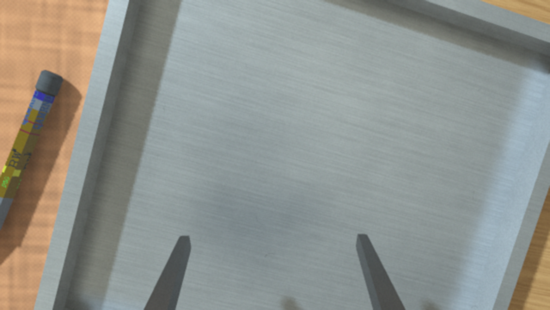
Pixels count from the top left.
In tool coordinates, the vertical delta from the gripper's pointing axis to the pencil is 2.2 centimeters up.
You point straight at the spot at (116, 133) after moving 7.2 centimeters left and 2.0 centimeters up.
The lateral offset of the spot at (50, 287) from the gripper fingertips is 9.7 centimeters left.
The gap between the jaw tips and the spot at (446, 74) is about 11.7 centimeters.
